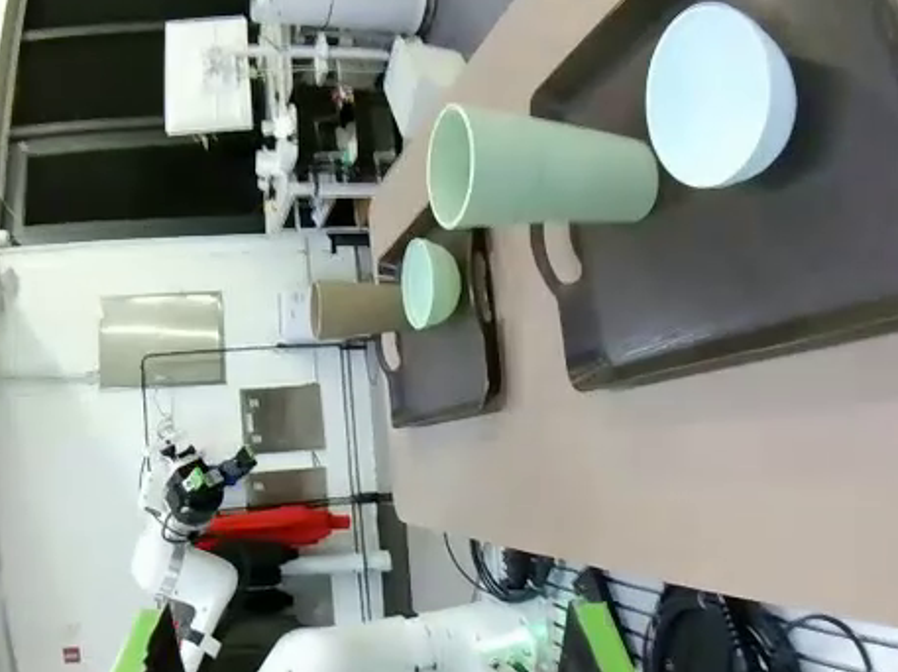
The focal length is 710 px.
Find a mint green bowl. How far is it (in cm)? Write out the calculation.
Position in the image: (433, 274)
Opposite edges: (431, 242), (431, 327)
Apparent span = 327 − 242 = 85 px
Actual span ≈ 10.2 cm
Depth = focal length × actual span / apparent span = 710 × 10.2 / 85 = 85.2 cm
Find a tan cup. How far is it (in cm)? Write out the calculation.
Position in the image: (348, 309)
Opposite edges: (358, 283), (358, 335)
Apparent span = 335 − 283 = 52 px
Actual span ≈ 7.1 cm
Depth = focal length × actual span / apparent span = 710 × 7.1 / 52 = 96.9 cm
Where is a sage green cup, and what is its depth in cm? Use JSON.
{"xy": [502, 168], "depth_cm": 43.9}
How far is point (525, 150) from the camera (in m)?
0.443
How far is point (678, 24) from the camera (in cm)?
36.2
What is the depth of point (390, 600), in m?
4.338
